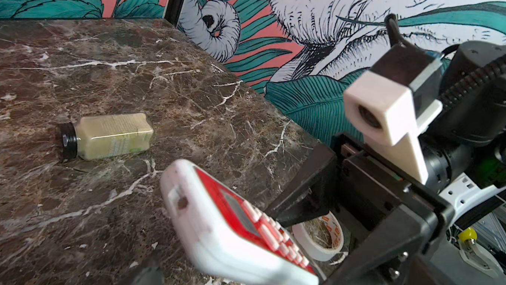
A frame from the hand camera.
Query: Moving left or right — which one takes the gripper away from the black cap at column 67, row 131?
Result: Right.
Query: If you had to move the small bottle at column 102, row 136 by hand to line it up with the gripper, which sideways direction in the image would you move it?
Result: Right.
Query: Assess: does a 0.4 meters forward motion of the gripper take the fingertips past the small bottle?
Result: Yes.
